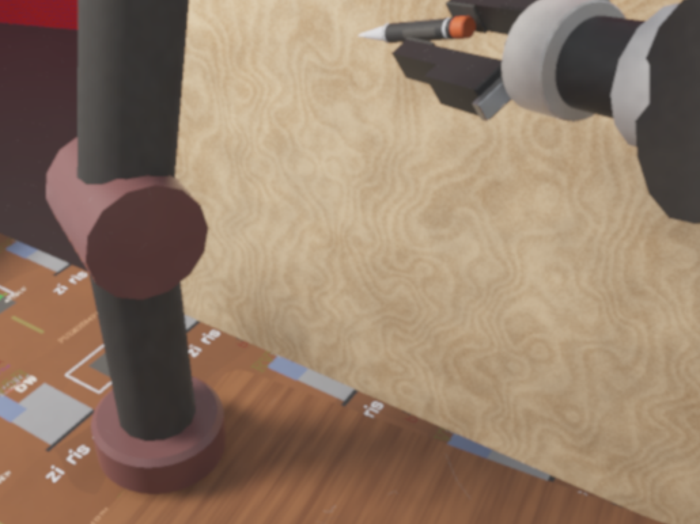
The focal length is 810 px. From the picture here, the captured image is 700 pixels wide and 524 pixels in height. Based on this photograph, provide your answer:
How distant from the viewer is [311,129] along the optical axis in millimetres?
862

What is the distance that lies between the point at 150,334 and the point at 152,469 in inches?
3.91

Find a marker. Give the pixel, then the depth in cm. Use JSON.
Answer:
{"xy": [424, 30], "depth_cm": 57.0}

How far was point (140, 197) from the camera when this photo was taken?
0.408 meters

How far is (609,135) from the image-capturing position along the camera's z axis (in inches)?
27.82

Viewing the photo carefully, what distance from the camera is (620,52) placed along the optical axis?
0.406 metres

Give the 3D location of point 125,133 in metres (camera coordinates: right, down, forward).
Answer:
(-0.111, -0.064, 0.401)

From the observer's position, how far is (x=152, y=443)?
0.520m

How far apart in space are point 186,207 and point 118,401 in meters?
0.159

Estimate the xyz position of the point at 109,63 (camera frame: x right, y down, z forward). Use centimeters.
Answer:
(-11.4, -9.4, 38.3)

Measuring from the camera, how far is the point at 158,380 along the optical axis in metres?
0.494

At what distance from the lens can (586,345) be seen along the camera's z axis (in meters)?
0.821

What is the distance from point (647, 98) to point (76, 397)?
44.1 centimetres

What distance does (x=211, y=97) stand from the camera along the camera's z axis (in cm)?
91.1

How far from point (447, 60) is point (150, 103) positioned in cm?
19.8
